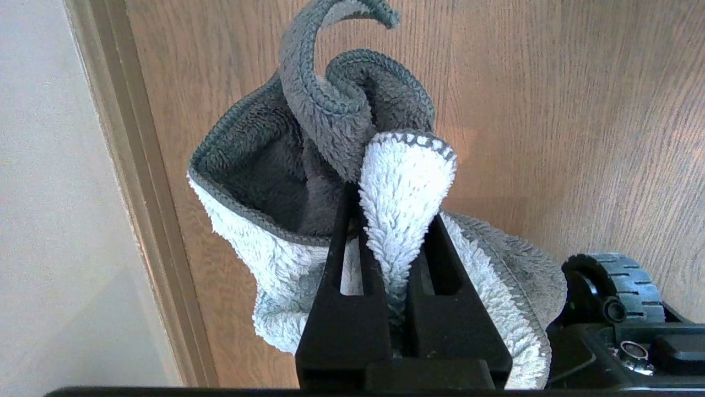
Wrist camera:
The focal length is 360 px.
What's the distance between the floor seen at x=551, y=110 and the skirting board seen at x=137, y=193? Don't use digits.
=> twenty-two inches
Depth estimate for the skirting board seen at x=137, y=193, please. Don't use digits.
=> nineteen inches
The floor seen at x=551, y=110 — depth? Don't use digits.
=> eighteen inches
Is the surface at x=179, y=196 or the surface at x=626, y=46 the nearer one?
=> the surface at x=626, y=46
For the surface at x=491, y=203 and the surface at x=513, y=71, how much farther from the camera is the first? Don't use digits.
=> three inches
From the viewpoint of this shot, is the surface at x=551, y=76 under 10 inches away? Answer yes or no.
=> no
How far away from the viewer does the surface at x=459, y=53 sit? Don't use digits.
=> seventeen inches
What distance separates the surface at x=657, y=183 from the camera? Don't use digits.
=> nineteen inches
